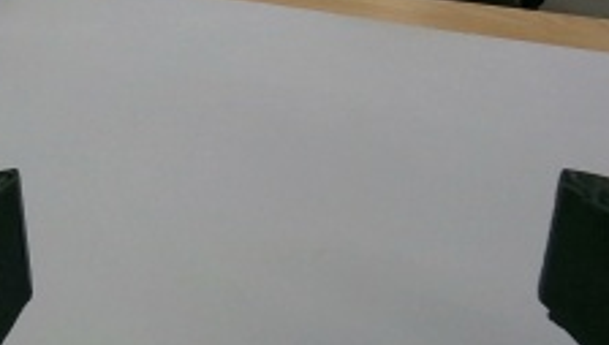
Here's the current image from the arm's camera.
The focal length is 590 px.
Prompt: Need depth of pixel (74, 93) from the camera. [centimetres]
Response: 35.8cm

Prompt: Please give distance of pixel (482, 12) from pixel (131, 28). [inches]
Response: 10.6in

